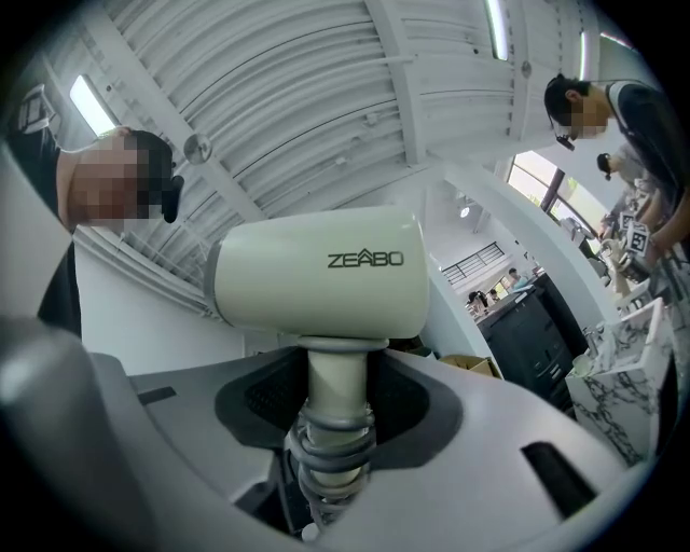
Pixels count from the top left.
Query: What's the camera depth reading for the hair dryer located at x=322, y=279?
Result: 0.2 ft.
Query: Work out which of the surface at x=233, y=199 and the surface at x=233, y=337 is closer to the camera.
Result: The surface at x=233, y=199.
Query: Looking at this photo, what's the depth of the surface at x=312, y=367?
Result: 0.3 ft.
Query: i need the depth for the surface at x=207, y=244
Result: 5.1 ft.
Query: Compare the surface at x=353, y=263 with the surface at x=221, y=342: which one is closer to the camera?
Result: The surface at x=353, y=263.
Query: I need to know if the surface at x=436, y=328 is closer than 3 ft to the camera. Return a boolean.
Result: False
